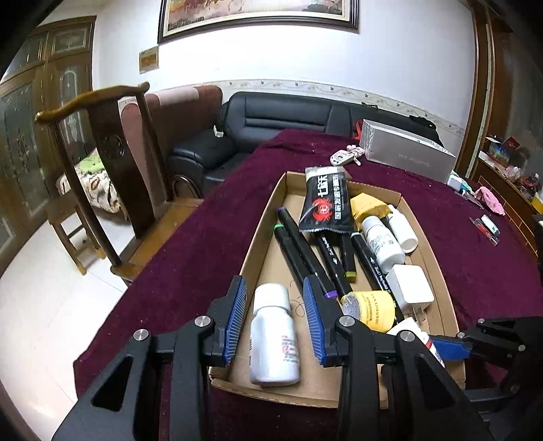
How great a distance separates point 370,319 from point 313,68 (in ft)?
5.832

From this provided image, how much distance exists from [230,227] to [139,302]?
0.454 feet

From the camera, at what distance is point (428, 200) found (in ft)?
1.207

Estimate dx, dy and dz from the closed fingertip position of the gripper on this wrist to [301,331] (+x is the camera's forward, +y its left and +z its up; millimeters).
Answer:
(25, -24, -49)

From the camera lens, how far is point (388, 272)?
0.625ft

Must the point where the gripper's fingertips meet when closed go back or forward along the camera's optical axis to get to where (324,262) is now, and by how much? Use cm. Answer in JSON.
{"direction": "forward", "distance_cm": 7.5}

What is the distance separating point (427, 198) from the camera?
37.5cm

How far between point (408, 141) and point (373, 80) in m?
1.309

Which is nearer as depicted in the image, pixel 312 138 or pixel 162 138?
pixel 312 138

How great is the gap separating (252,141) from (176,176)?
0.582 m

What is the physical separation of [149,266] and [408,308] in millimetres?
261

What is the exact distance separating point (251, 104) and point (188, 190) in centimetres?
79.7

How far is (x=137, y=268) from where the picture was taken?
497 mm

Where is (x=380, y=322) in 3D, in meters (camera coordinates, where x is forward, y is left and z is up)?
(0.126, -0.079, -0.068)

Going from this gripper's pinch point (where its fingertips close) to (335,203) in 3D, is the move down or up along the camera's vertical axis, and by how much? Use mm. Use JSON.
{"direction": "up", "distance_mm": 64}

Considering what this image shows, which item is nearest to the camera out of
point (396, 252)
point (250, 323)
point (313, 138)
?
point (250, 323)

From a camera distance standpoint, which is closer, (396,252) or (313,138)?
(396,252)

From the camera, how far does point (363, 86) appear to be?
1.258 m

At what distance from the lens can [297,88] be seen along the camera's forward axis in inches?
55.04

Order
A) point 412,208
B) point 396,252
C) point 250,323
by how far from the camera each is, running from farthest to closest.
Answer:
point 412,208, point 396,252, point 250,323

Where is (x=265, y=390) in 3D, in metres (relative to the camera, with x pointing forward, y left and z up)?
(0.115, 0.005, -0.114)

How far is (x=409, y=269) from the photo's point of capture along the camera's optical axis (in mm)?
181

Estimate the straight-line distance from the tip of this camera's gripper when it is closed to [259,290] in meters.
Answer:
0.029

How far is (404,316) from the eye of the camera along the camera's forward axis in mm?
161

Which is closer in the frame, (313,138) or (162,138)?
(313,138)

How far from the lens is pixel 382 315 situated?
0.128m

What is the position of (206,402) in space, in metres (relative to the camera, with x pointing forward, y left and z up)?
(0.043, 0.019, -0.051)
